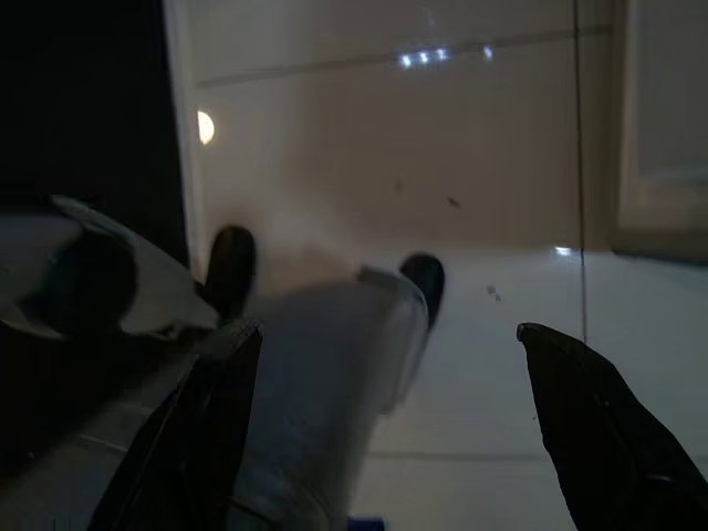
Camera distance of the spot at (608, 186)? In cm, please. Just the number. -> 54.2
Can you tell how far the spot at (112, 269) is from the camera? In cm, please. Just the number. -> 34.3
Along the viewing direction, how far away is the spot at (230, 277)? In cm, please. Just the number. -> 62.2
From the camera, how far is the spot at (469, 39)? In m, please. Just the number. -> 0.577
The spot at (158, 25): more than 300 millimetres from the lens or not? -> yes
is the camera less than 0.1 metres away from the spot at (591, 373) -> yes
